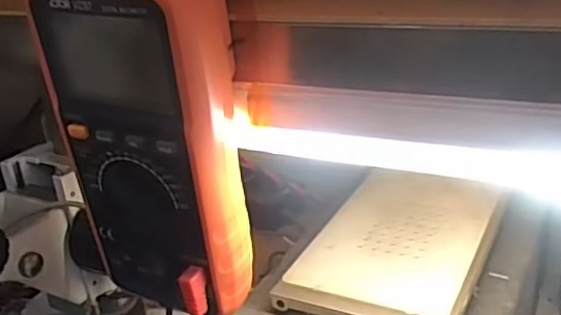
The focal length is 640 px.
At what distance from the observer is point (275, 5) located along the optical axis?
0.276 metres

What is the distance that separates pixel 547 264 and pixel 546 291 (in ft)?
0.071

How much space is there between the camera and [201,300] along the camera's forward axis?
0.314 metres

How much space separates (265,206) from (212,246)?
296 mm

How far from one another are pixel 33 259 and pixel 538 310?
0.370m

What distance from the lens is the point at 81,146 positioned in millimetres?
307

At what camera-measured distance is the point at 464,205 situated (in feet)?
1.507

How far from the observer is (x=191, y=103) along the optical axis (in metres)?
0.265

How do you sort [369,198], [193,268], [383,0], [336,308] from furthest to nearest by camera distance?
[369,198], [336,308], [193,268], [383,0]

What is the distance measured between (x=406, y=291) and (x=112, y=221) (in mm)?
177

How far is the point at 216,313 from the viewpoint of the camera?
325 millimetres

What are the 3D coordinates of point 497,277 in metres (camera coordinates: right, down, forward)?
(0.141, 0.078, 0.414)

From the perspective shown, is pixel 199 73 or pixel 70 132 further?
pixel 70 132

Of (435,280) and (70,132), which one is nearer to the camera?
(70,132)

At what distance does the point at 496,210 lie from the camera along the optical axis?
17.75 inches

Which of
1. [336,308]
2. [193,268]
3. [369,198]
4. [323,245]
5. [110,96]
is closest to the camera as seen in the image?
[110,96]

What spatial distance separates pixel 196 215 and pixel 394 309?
0.464 feet

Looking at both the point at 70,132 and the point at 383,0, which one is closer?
the point at 383,0

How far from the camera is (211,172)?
28.7cm

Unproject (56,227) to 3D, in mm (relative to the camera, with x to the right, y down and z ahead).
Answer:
(-141, 44, 400)

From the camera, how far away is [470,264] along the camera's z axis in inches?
15.73

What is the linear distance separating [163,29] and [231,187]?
0.289ft

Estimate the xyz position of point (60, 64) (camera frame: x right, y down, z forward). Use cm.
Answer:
(-10.0, -4.2, 28.8)
